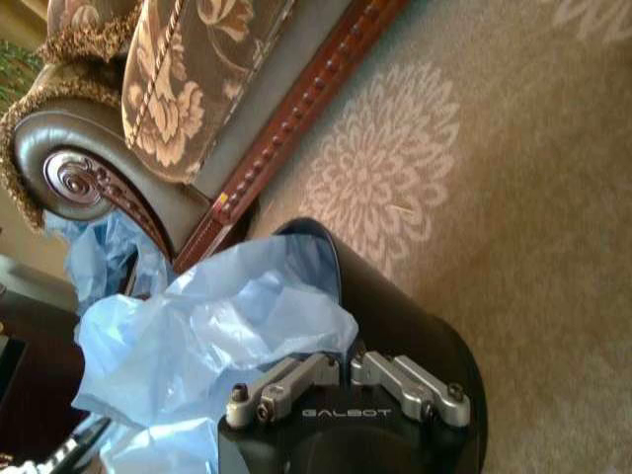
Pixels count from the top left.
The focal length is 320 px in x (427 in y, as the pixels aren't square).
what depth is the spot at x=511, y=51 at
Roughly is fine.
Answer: about 53cm
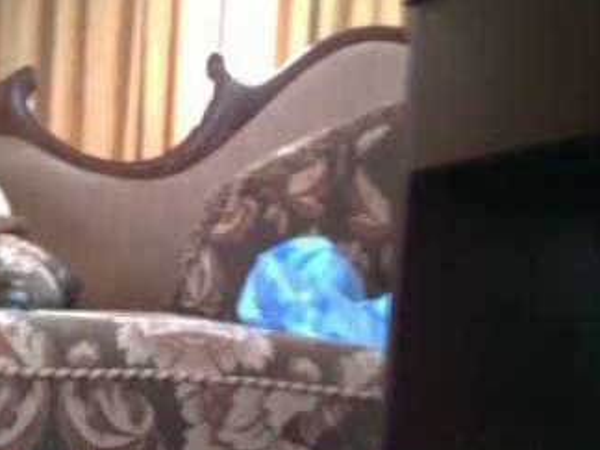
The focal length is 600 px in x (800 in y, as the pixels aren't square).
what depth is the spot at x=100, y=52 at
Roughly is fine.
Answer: about 226cm
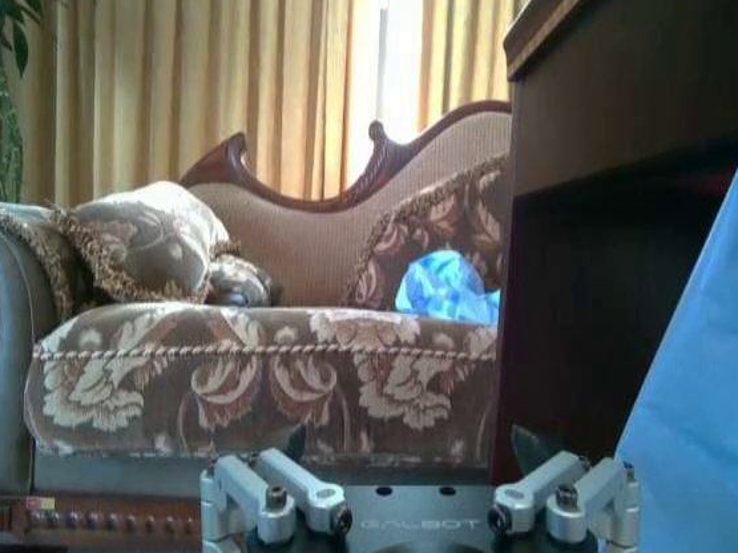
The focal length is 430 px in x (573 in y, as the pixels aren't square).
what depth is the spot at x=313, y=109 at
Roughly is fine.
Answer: about 234cm
